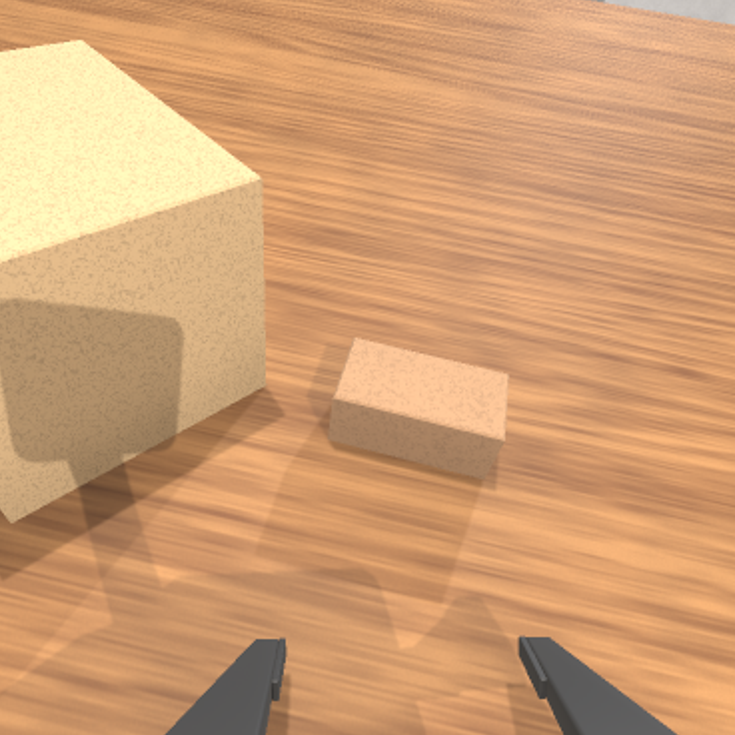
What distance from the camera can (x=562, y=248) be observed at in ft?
1.074

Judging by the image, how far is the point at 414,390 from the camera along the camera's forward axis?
202 millimetres

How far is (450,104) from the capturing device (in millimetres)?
449

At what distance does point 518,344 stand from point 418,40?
1.338ft

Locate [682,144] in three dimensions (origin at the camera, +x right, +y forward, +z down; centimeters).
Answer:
(24.4, 44.7, -17.3)

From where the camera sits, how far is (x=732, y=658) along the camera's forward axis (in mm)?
178

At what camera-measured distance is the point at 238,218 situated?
165mm

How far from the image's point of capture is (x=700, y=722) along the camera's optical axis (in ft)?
0.538

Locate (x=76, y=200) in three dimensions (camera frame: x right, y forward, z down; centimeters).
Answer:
(-7.5, 14.3, -4.3)

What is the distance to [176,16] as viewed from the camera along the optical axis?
0.512 m

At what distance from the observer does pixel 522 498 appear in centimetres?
20.9

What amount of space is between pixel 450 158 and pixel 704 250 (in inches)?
6.62

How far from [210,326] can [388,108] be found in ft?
1.028
